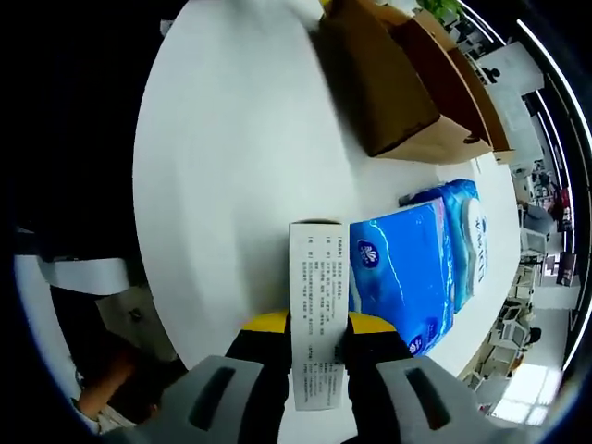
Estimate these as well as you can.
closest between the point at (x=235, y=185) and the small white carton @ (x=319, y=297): The small white carton @ (x=319, y=297)
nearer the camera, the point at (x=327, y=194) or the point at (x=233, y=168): The point at (x=233, y=168)
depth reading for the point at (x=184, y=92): 12.5 centimetres
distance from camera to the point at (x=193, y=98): 12.9 centimetres
